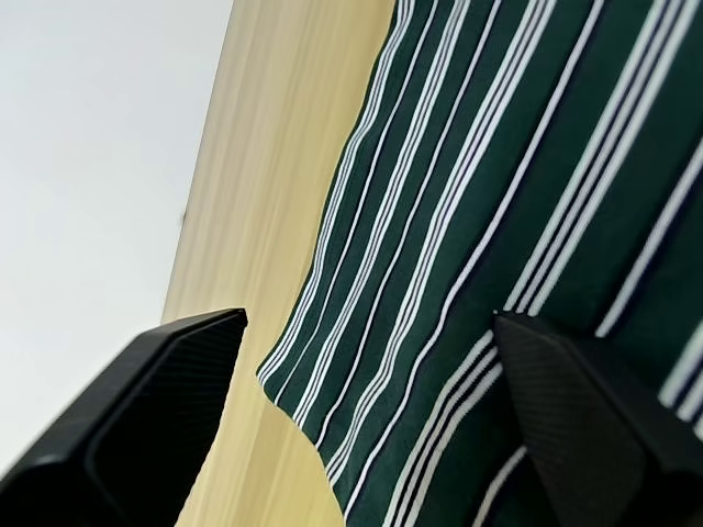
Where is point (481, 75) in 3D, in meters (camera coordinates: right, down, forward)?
(0.043, -0.072, 0.115)

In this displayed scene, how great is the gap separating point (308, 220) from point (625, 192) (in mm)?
159

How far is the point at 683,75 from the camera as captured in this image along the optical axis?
70mm

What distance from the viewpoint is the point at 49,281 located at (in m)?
0.493

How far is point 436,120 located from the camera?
131 millimetres

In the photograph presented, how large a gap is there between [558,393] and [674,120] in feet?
0.210

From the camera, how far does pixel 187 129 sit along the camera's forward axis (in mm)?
533

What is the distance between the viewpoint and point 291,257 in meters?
0.215

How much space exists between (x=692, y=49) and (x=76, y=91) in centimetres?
62.8

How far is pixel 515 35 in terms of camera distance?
106 millimetres

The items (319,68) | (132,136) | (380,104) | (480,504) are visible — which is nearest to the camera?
(480,504)

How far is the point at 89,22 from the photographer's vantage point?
434 mm

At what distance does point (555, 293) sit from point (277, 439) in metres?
0.168

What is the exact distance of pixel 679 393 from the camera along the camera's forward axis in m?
0.065

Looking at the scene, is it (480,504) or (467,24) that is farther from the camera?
(467,24)

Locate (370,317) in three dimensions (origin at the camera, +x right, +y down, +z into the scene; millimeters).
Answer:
(6, 15, 147)

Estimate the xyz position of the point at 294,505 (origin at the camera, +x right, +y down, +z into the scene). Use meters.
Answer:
(-0.031, 0.111, 0.166)

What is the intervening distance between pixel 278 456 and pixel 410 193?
0.158 m

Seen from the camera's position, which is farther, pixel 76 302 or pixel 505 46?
pixel 76 302

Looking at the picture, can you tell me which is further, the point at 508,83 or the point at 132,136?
the point at 132,136

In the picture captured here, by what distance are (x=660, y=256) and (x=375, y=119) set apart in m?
0.133

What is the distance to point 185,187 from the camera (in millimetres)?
556

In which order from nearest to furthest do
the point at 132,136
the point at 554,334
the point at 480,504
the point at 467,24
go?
1. the point at 554,334
2. the point at 480,504
3. the point at 467,24
4. the point at 132,136
